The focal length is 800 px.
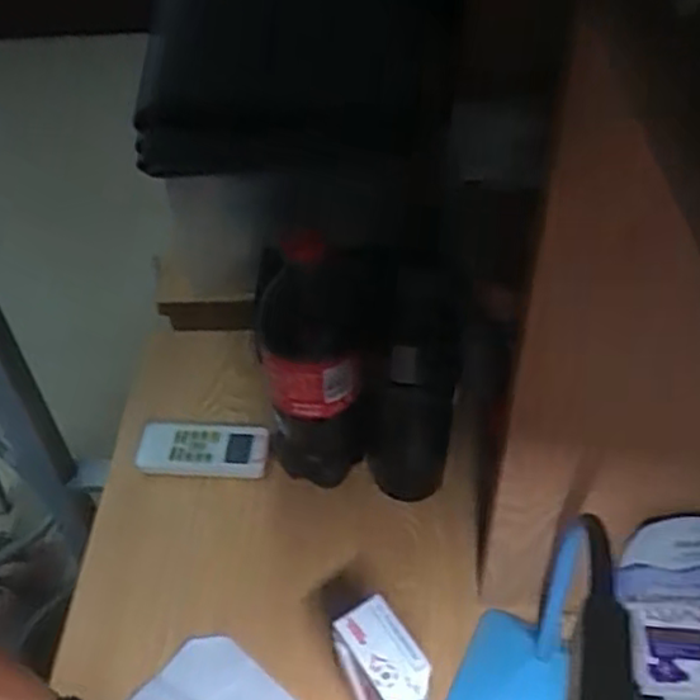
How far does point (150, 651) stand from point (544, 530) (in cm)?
36.3

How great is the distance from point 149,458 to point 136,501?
0.044 metres

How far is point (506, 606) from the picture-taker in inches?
27.18

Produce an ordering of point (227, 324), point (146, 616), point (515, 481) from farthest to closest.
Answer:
point (227, 324)
point (146, 616)
point (515, 481)

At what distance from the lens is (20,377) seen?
103.4cm

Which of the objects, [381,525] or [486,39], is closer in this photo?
[486,39]

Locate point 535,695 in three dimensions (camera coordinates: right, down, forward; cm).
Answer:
(13.9, 26.0, 62.1)

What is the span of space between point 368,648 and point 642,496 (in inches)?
8.57

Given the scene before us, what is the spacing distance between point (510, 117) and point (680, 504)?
298 mm

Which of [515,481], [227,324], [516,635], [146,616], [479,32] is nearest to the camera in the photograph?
[479,32]

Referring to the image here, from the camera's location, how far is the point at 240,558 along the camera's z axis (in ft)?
2.487

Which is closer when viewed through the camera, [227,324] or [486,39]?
[486,39]

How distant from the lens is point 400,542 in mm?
749

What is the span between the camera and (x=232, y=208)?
87.5cm

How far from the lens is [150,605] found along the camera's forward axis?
0.736 m

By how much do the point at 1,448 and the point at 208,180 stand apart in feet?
2.593

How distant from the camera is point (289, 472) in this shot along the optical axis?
78.6 centimetres

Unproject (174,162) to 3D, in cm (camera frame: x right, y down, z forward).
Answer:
(-18.7, -19.9, 83.4)

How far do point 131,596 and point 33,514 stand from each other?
3.185 feet

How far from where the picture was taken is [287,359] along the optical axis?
652 millimetres

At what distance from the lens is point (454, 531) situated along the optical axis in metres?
0.747

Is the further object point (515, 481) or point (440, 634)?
point (440, 634)

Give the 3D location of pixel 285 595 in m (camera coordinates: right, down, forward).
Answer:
(-0.059, 0.222, 0.735)
